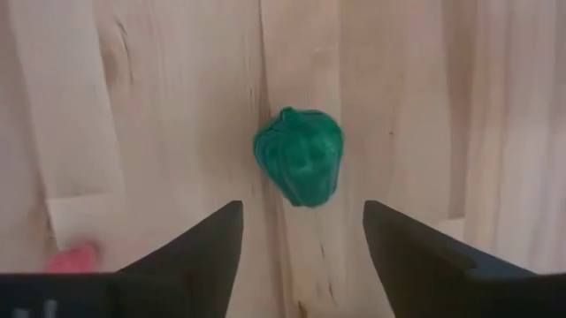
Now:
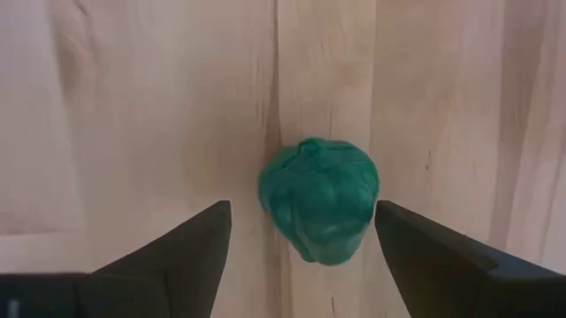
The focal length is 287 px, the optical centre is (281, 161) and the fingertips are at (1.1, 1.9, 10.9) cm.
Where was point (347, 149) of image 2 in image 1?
[317, 114]
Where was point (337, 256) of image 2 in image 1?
[314, 194]
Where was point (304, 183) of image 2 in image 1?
[285, 138]
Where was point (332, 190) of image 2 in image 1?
[304, 141]
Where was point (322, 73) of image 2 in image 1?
[299, 61]
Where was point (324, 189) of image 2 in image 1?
[298, 141]
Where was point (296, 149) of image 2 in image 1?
[279, 116]
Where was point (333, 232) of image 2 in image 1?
[308, 174]
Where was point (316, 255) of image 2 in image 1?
[299, 197]
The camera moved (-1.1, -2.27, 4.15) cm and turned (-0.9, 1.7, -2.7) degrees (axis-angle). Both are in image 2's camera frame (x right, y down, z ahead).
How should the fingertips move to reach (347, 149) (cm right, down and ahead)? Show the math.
Same point in image 1: (317, 114)
Lens distortion: small
Without the rotation = (317, 114) rotated by (0.9, -1.7, 2.7) degrees = (311, 111)
Shift in y = 111 - 149 = -38 px
Pixels from centre = 111 - 161 = -50 px
Depth = (focal length * move down - pixels from centre * move ahead) / shift = (287 * (-2.27) - (-50) * 4.15) / (-38) = (-651.49 - (-207.5)) / (-38) = -443.99 / (-38) = 11.7 cm
Right of the camera = (x - centre x) * depth / focal length = (347 - 281) * 11.7 / 287 = 2.7 cm
Down from the camera = (y - centre y) * depth / focal length = (149 - 161) * 11.7 / 287 = -0.5 cm
From the fingertips = (right, down, depth) - fingertips = (2.7, -0.5, 11.7) - (1.1, 1.9, 10.9) = (1.6, -2.4, 0.8) cm
Between the fingers? no
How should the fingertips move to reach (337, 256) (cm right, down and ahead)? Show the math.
Same point in image 1: (314, 194)
Lens distortion: small
Without the rotation = (314, 194) rotated by (0.9, -1.7, 2.7) degrees = (304, 191)
Shift in y = 191 - 256 = -65 px
Pixels from centre = 191 - 161 = 30 px
Depth = (focal length * move down - pixels from centre * move ahead) / shift = (287 * (-2.27) - 30 * 4.15) / (-65) = (-651.49 - 124.5) / (-65) = -775.99 / (-65) = 11.9 cm
Right of the camera = (x - centre x) * depth / focal length = (337 - 281) * 11.9 / 287 = 2.3 cm
Down from the camera = (y - centre y) * depth / focal length = (256 - 161) * 11.9 / 287 = 3.9 cm
From the fingertips = (right, down, depth) - fingertips = (2.3, 3.9, 11.9) - (1.1, 1.9, 10.9) = (1.2, 2.0, 1.0) cm
Between the fingers? no
